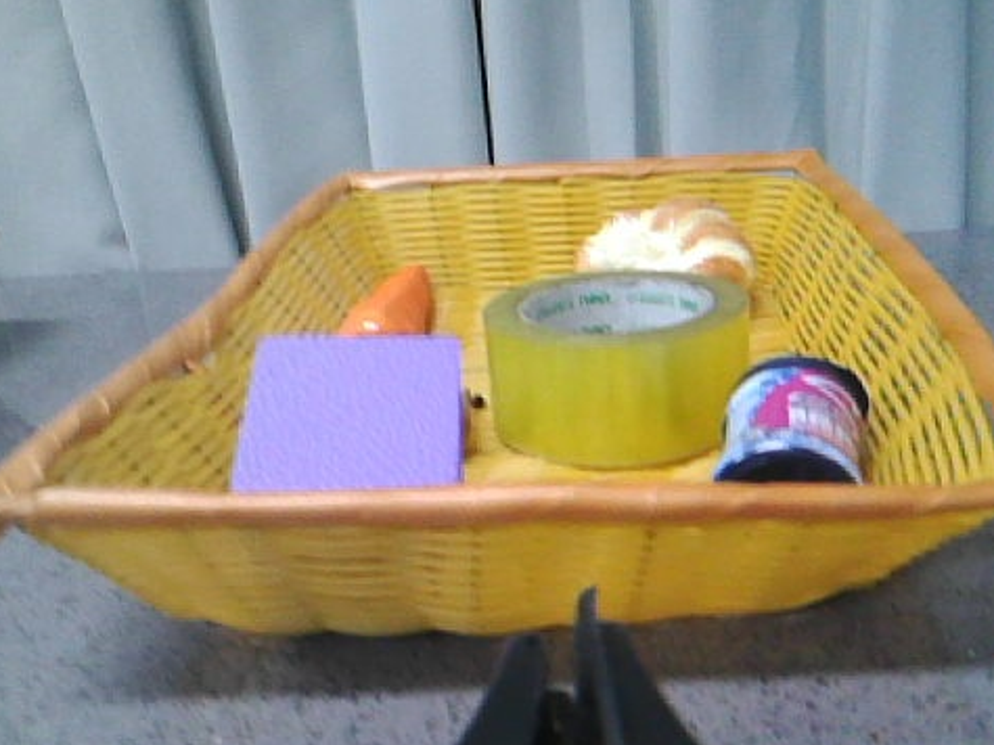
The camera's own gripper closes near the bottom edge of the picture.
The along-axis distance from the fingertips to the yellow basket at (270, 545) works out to 0.139 metres.
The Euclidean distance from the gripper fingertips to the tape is 0.271 metres.
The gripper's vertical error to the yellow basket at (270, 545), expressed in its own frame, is 0.050 metres down.
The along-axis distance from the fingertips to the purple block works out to 0.175 metres.
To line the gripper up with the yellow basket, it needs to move 0.076 metres left.
